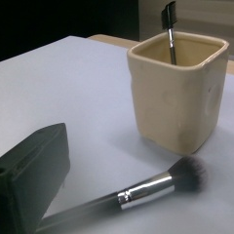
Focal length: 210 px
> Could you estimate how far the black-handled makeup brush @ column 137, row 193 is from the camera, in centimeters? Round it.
I'd say 19 cm.
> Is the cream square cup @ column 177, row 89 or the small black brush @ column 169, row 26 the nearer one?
It looks like the cream square cup is nearer.
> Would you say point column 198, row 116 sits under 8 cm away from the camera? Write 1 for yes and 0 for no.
0
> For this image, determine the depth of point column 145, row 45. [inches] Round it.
9 in.
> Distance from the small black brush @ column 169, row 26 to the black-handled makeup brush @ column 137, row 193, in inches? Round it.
Straight line: 7 in.
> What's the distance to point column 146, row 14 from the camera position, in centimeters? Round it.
I'd say 159 cm.
